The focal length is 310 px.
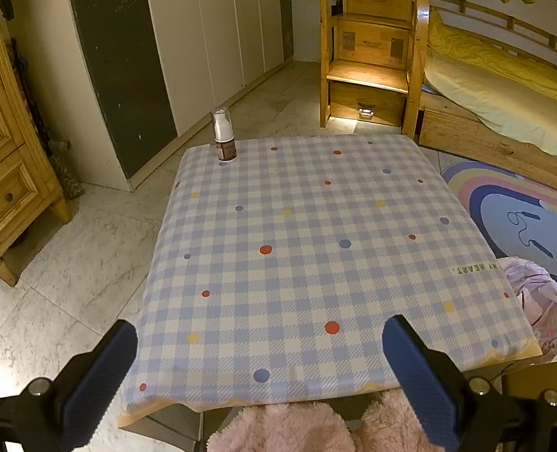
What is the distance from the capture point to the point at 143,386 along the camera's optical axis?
9.86 inches

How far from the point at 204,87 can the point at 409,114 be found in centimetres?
105.2

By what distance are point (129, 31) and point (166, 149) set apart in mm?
594

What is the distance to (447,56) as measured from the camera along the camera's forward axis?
1524mm

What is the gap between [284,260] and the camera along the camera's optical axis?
35.9 centimetres

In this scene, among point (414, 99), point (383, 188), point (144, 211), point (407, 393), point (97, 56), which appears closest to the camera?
point (407, 393)

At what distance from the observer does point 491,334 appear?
0.865 ft

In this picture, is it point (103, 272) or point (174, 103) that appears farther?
point (174, 103)

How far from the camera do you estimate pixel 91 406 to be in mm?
65

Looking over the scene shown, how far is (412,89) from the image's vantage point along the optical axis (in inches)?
47.83

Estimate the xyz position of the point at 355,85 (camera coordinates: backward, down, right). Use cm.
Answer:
(-141.4, -71.6, 40.0)

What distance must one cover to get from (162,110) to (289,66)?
1.634 meters

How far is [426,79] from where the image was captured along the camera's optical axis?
1154 millimetres

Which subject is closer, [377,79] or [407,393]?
[407,393]

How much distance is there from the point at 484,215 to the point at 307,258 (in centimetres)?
102.4

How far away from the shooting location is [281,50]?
7.490 ft

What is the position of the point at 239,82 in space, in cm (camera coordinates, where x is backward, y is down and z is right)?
(-181.8, -93.4, -23.7)

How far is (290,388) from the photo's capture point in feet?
0.812

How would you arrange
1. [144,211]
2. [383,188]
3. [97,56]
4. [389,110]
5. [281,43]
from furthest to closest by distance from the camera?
[281,43]
[389,110]
[144,211]
[97,56]
[383,188]

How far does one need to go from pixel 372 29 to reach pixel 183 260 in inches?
64.42

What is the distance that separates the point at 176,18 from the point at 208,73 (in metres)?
0.403

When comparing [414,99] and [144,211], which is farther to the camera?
[414,99]

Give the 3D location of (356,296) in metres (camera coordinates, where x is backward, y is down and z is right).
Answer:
(-0.317, 0.075, 0.084)
